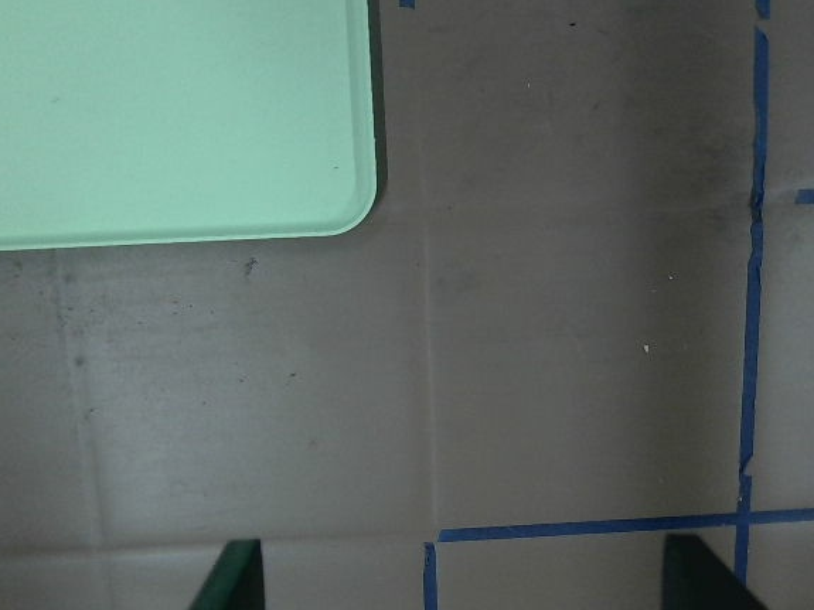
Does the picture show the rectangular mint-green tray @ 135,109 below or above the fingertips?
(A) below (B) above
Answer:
(B) above
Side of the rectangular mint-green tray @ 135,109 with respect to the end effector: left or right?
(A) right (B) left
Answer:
(B) left
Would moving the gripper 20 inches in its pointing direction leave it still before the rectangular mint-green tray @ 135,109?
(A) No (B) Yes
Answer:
(A) No
